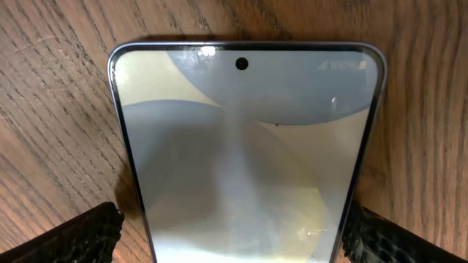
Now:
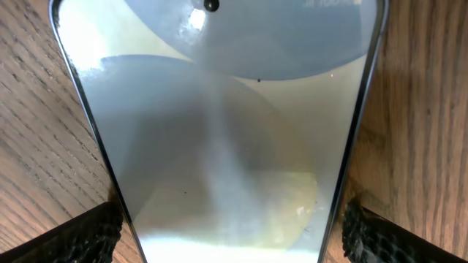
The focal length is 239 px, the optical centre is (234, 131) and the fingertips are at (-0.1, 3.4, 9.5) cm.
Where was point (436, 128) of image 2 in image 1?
[432, 168]
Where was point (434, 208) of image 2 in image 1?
[433, 240]
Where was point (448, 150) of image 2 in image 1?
[444, 188]
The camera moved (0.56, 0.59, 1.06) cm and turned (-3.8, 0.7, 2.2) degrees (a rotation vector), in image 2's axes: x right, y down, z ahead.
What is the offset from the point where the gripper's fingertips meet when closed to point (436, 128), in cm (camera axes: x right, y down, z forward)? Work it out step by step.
Same point in image 1: (432, 168)
Lens distortion: small
With the camera's turn undone = (432, 168) rotated by (3.8, -0.7, -2.2) degrees = (427, 144)
Disparity in y = 144 − 128 = 16 px
Pixels from centre = 144 − 131 = 13 px
Depth = (focal length × move down − pixels from centre × move ahead) ÷ disparity = (239 × 0.59 − 13 × 1.06) ÷ 16 = (141.01 − 13.78) ÷ 16 = 127.23 ÷ 16 = 8.0 cm
Right of the camera = (x − centre x) × depth ÷ focal length = (436 − 234) × 8.0 ÷ 239 = 6.8 cm
Down from the camera = (y − centre y) × depth ÷ focal length = (128 − 131) × 8.0 ÷ 239 = -0.1 cm
Offset = (right, down, depth) − fingertips = (6.8, -0.1, 8.0) − (-0.1, 3.4, 9.5) = (6.9, -3.5, -1.5) cm
Between the fingers? no
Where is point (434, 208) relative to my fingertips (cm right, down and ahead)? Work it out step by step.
Same point in image 1: (433, 240)
Lens distortion: small
With the camera's turn undone = (433, 240) rotated by (3.8, -0.7, -2.2) degrees = (427, 213)
Disparity in x = 427 − 434 = -7 px, too small to triangulate
Depth by eye ≈ 9.4 cm
Right of the camera ≈ 8.0 cm
Down from the camera ≈ 3.1 cm
Offset = (right, down, depth) − fingertips = (8.0, 3.1, 9.4) − (-0.1, 3.4, 9.5) = (8.1, -0.3, -0.1) cm
Between the fingers? no
